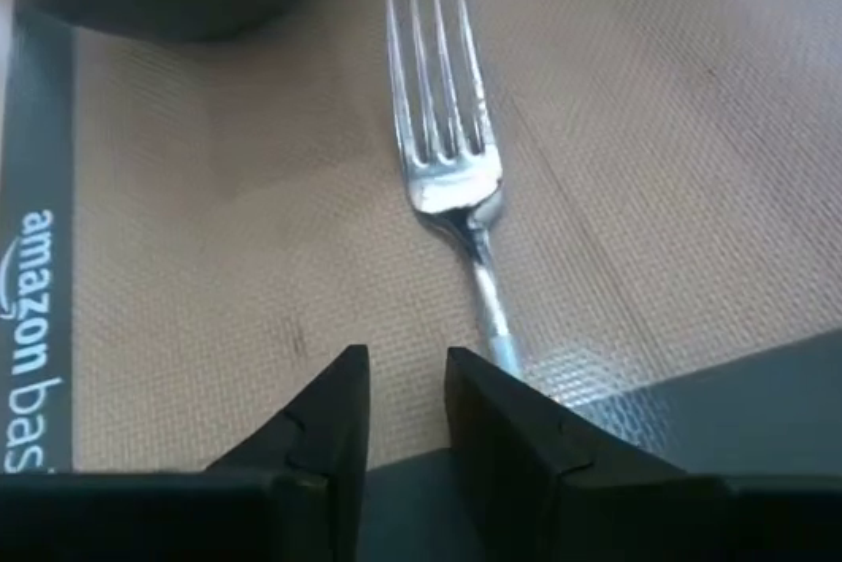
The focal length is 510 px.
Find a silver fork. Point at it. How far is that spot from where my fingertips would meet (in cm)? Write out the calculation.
Where the fingertips would meet: at (410, 365), depth ≈ 10.9 cm
Silver fork: at (451, 165), depth ≈ 13.8 cm
Forward = object depth - fingertip depth = 13.8 - 10.9 = 2.9 cm
Right of the fingertips ≈ 1.4 cm
Down from the fingertips ≈ -4.9 cm
Distance = sqrt(forward^2 + right^2 + down^2) = sqrt(2.9^2 + 1.4^2 + (-4.9)^2) = 5.9 cm
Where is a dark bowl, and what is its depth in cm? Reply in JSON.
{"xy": [153, 15], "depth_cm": 15.6}
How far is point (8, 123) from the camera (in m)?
0.180
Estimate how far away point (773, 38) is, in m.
0.145
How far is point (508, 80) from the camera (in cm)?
15.3
